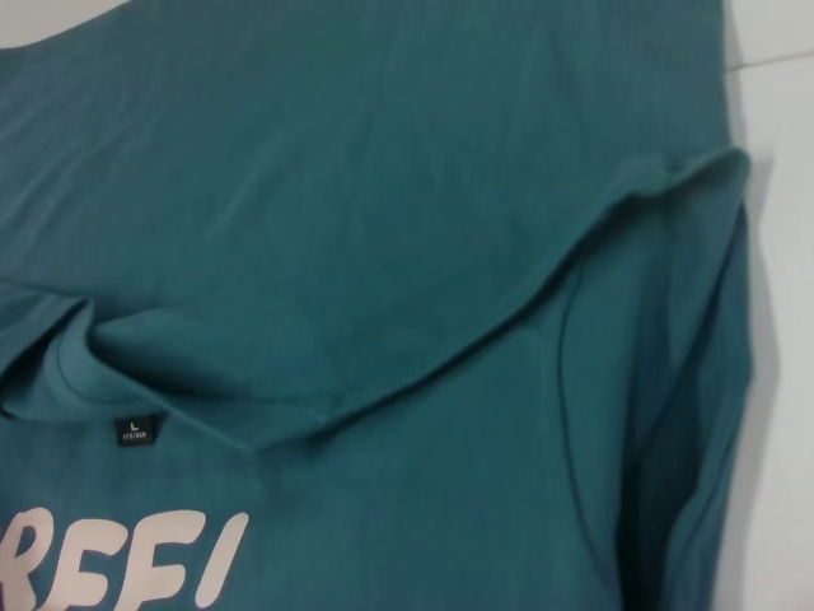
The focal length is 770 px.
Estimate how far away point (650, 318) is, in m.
0.26
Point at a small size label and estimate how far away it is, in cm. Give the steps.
Pixel: (134, 432)
Endpoints: (117, 434), (158, 428)
Size in pixels = √((158 - 117)² + (434 - 428)²) = 41 px
Actual size ≈ 1.9 cm
Depth = focal length · actual size / size in pixels = 770 · 1.9 / 41 = 35.7 cm
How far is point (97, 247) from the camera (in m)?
0.43
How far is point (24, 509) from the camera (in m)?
0.35
